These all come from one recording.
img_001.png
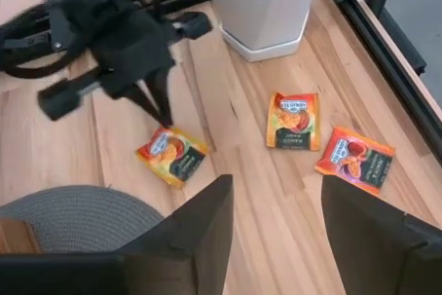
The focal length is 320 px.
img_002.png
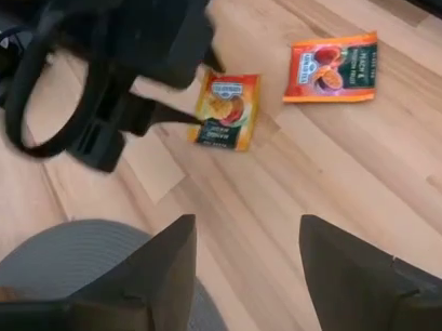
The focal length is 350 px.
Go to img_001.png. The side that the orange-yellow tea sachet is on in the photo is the right.
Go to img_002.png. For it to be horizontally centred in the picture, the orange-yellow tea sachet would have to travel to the left.
